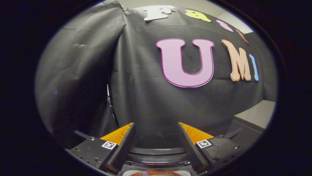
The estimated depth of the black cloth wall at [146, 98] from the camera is 40.0 cm.
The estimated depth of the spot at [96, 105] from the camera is 26.5 cm.
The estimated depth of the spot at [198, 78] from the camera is 35.2 cm.
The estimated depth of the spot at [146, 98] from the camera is 40.0 cm.
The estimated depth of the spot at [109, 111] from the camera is 32.2 cm.
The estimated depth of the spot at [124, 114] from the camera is 32.3 cm.
